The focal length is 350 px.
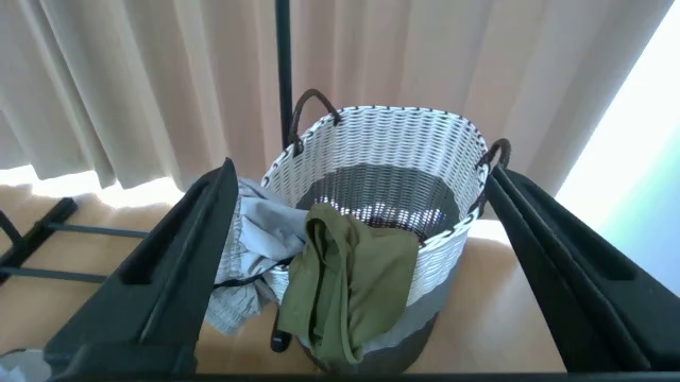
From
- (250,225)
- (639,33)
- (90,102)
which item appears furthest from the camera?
(90,102)

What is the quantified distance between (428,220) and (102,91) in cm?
85.9

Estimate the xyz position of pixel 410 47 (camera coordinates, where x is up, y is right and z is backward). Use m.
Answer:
(0.342, 0.165, -0.813)

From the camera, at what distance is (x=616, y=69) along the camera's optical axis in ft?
2.357

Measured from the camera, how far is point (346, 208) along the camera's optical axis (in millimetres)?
844

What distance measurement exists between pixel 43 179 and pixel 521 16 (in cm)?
131.2

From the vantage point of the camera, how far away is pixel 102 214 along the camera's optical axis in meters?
0.933

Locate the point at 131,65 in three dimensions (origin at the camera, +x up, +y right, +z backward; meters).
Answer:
(0.302, -0.495, -0.811)

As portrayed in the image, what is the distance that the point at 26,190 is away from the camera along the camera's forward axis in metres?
0.955

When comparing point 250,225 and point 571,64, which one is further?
point 571,64

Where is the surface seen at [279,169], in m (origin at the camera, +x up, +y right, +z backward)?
(0.036, -0.092, -0.531)

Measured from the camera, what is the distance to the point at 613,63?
2.359 ft

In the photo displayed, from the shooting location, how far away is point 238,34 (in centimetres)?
78.7

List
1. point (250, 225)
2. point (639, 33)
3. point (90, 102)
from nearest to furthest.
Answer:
point (250, 225) → point (639, 33) → point (90, 102)

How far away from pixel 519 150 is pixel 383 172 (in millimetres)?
390

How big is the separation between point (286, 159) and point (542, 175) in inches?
28.53

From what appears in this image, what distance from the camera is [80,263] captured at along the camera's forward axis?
81.4cm

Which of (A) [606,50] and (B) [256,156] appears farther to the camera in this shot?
(B) [256,156]

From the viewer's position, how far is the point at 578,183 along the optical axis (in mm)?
873

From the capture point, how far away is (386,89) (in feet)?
2.863

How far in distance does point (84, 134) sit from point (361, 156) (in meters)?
0.760

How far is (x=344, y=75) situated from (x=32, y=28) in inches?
27.91
